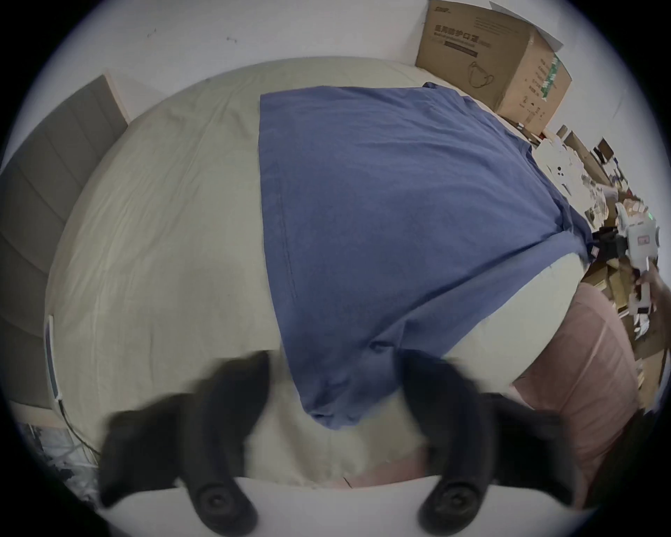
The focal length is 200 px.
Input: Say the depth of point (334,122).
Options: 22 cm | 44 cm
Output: 22 cm
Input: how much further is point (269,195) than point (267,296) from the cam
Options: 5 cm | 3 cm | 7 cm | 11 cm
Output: 3 cm
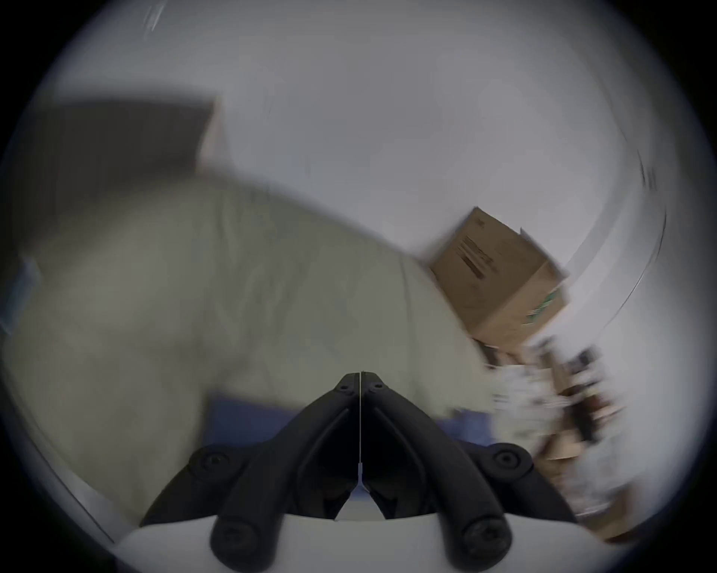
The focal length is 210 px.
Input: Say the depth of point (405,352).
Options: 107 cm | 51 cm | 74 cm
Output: 51 cm
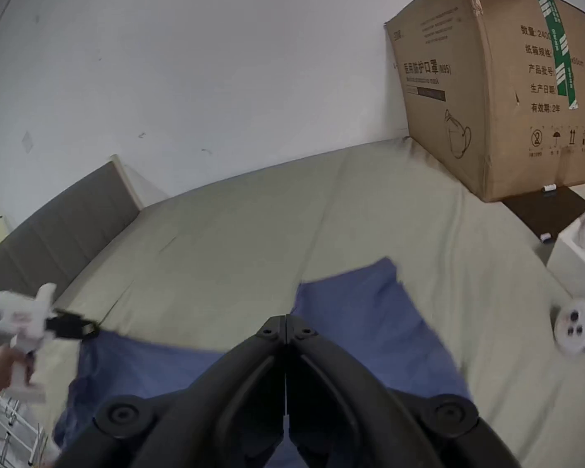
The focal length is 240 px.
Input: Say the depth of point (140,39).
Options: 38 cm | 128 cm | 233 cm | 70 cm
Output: 70 cm
